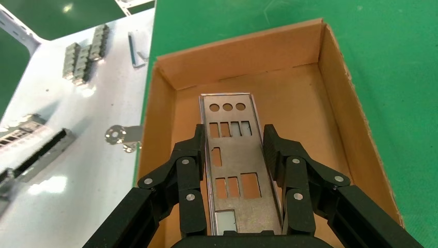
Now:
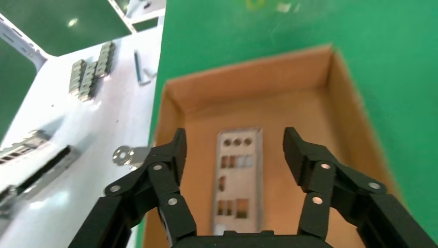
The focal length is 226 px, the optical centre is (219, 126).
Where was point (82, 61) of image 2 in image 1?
[75, 44]
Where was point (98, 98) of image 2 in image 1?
[93, 82]
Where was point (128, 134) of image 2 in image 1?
[123, 116]
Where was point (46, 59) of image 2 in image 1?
[39, 43]
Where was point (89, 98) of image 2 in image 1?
[83, 82]
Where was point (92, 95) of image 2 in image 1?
[86, 79]
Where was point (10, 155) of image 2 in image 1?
[6, 139]
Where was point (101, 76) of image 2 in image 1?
[95, 59]
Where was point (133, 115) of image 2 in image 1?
[127, 99]
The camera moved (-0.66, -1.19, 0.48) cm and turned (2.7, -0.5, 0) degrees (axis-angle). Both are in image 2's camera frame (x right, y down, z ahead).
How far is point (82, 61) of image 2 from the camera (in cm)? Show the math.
In image 1: (75, 44)
Lens distortion: small
With the camera's turn undone = (75, 44) rotated by (-2.7, 0.5, 0) degrees = (80, 56)
Disparity in y = 56 - 61 = -5 px, too small to triangulate
Depth by eye ~ 55.9 cm
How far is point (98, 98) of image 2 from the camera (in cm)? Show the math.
In image 1: (93, 82)
Lens distortion: small
With the camera's turn undone = (93, 82) rotated by (-2.7, 0.5, 0) degrees = (97, 93)
Disparity in y = 93 - 98 = -5 px, too small to triangulate
Depth by eye ~ 48.9 cm
